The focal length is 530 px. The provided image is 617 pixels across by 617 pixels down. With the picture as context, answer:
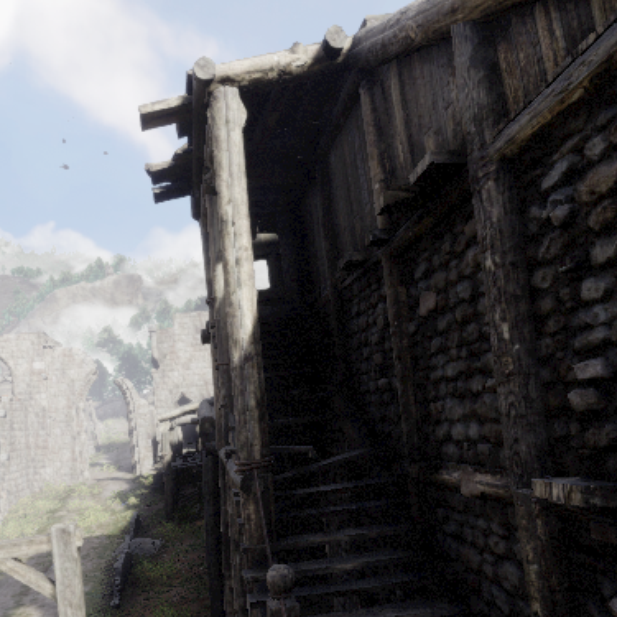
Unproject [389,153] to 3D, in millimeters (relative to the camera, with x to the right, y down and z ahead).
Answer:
(1003, -1984, 7329)

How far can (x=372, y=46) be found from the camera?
723 cm

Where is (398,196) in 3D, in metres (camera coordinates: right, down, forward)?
(0.90, -1.13, 5.79)

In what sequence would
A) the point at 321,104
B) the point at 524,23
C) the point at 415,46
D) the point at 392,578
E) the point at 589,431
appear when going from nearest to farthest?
the point at 589,431, the point at 524,23, the point at 392,578, the point at 415,46, the point at 321,104

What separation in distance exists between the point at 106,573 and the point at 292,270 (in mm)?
13484

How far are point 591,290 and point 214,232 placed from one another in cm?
662

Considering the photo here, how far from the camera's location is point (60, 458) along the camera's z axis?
109 feet

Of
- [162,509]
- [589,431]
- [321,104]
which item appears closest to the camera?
[589,431]

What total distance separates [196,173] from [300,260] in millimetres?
3157

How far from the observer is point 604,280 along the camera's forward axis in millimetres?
3771

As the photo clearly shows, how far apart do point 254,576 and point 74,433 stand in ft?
105

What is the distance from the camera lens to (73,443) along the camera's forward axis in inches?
1319

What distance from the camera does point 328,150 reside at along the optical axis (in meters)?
9.74

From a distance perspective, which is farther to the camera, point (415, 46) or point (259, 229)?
point (259, 229)

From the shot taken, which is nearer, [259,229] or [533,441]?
[533,441]

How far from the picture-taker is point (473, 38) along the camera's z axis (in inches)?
205

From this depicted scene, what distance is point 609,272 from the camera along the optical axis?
373 cm

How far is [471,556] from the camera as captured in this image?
215 inches

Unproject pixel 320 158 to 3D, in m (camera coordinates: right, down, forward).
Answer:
(0.15, -2.70, 10.10)

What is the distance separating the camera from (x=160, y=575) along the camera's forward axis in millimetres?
16213

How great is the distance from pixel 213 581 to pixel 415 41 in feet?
40.1

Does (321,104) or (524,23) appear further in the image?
(321,104)

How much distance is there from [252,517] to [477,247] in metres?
3.94
